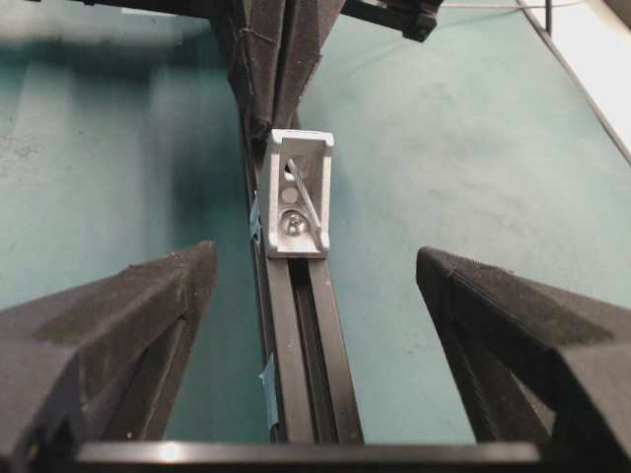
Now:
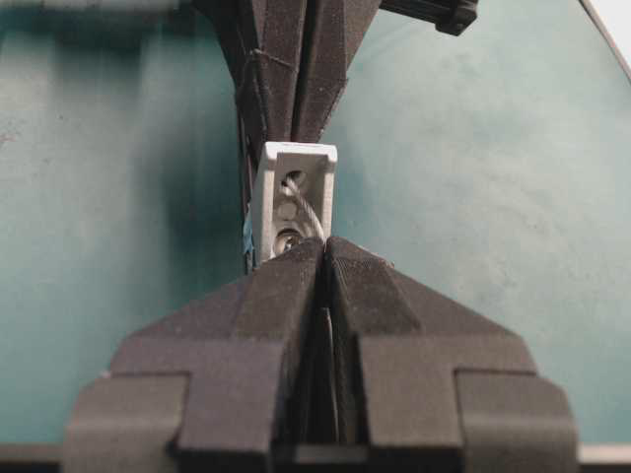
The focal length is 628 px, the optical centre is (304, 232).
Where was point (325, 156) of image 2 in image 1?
[323, 141]
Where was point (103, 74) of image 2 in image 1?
[116, 97]
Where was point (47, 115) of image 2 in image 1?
[68, 131]
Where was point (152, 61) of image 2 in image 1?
[160, 89]
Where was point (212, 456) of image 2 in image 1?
on the gripper
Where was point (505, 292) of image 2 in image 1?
hidden
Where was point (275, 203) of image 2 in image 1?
[280, 186]
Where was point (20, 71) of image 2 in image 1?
[42, 94]
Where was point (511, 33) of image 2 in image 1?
[481, 66]
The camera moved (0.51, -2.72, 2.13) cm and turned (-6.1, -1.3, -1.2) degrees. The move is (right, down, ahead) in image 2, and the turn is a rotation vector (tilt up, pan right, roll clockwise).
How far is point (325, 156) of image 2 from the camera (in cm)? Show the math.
Same point in image 1: (323, 141)
Lens distortion: small
With the camera's turn undone = (323, 141) rotated by (6.1, 1.3, 1.2) degrees = (341, 72)
Disparity in y = 72 - 156 = -84 px
Pixels from centre = 72 - 232 = -160 px
Depth = (focal length * move down - pixels from centre * move ahead) / disparity = (628 * (-2.72) - (-160) * 2.13) / (-84) = (-1708.16 - (-340.8)) / (-84) = -1367.36 / (-84) = 16.3 cm
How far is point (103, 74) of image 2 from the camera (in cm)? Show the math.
Same point in image 1: (116, 97)
Lens distortion: small
With the camera's turn undone = (116, 97) rotated by (6.1, 1.3, 1.2) degrees = (130, 22)
Disparity in y = 22 - 74 = -52 px
Pixels from centre = 22 - 232 = -210 px
Depth = (focal length * move down - pixels from centre * move ahead) / disparity = (628 * (-2.72) - (-210) * 2.13) / (-52) = (-1708.16 - (-447.3)) / (-52) = -1260.86 / (-52) = 24.2 cm
